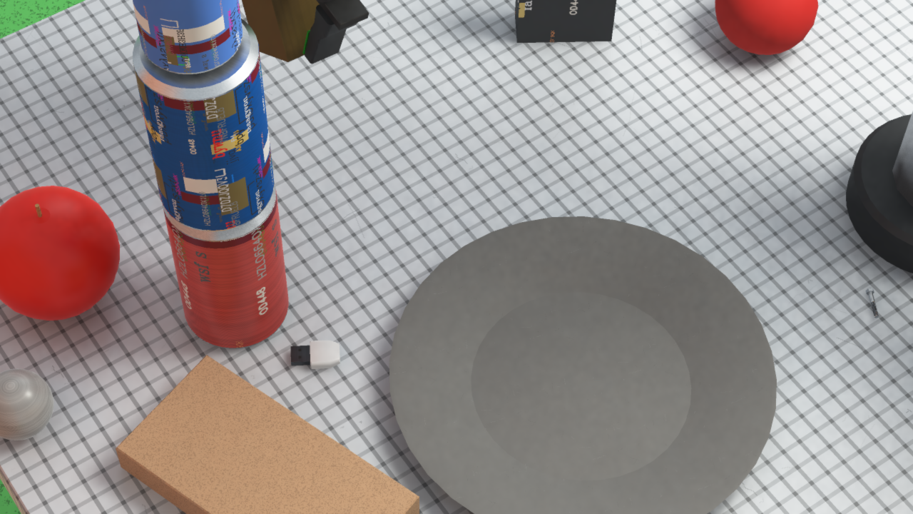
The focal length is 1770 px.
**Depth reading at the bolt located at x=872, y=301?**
113.1 cm

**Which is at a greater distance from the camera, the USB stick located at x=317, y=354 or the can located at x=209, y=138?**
the USB stick

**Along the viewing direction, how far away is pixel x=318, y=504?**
101.9 cm

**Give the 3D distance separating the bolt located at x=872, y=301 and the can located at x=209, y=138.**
45.0 cm

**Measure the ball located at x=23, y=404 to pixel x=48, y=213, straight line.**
11.8 cm

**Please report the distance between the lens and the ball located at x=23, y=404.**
103.9 cm

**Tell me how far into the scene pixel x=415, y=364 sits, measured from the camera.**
108.6 cm

